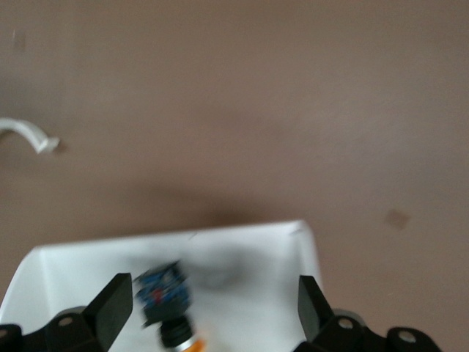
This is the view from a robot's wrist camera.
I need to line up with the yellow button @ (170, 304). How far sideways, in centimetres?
left: 4.6 centimetres
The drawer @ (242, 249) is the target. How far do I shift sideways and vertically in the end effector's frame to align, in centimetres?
right: 1.7 centimetres; down: 2.0 centimetres
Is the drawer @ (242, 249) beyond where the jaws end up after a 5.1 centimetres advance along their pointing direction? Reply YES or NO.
YES
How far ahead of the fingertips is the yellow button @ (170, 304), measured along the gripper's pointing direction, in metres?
approximately 0.075 metres
